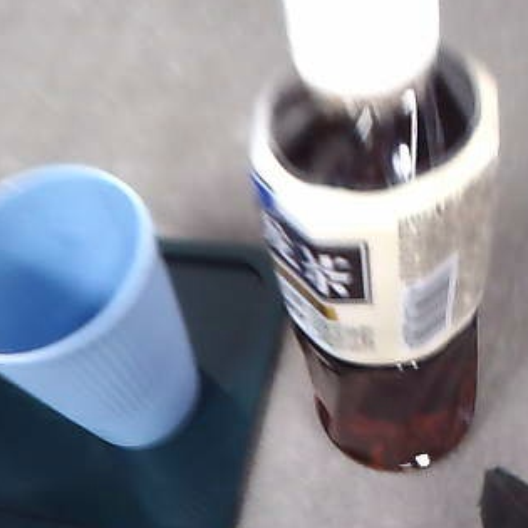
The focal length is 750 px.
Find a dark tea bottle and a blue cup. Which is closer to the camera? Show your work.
Dark tea bottle: at (376, 139), depth ~ 16.8 cm
Blue cup: at (47, 287), depth ~ 32.4 cm
Compare the depths: 16.8 < 32.4
Closer: dark tea bottle
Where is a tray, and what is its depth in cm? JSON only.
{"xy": [41, 483], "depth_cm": 34.0}
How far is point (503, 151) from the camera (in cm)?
38.4
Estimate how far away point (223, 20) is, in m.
0.481
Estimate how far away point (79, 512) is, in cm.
32.9
